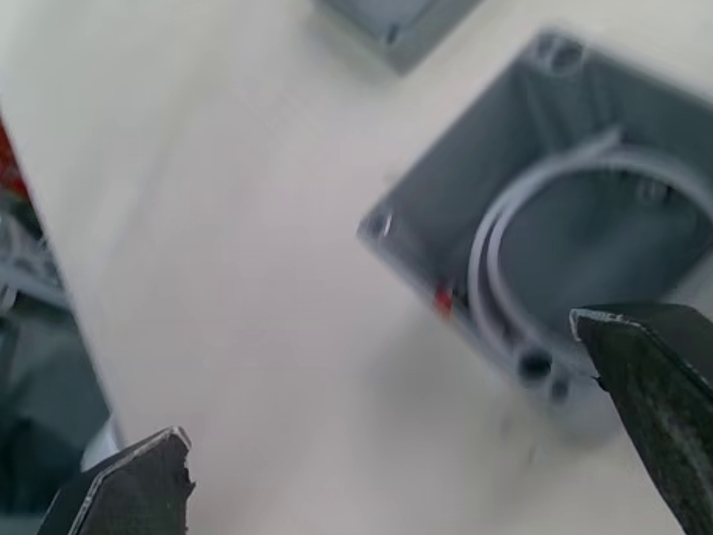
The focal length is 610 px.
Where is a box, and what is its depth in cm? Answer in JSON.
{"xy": [607, 223], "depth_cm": 16.1}
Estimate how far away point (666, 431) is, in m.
0.080
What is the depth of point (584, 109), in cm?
15.5
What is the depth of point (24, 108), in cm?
32.9
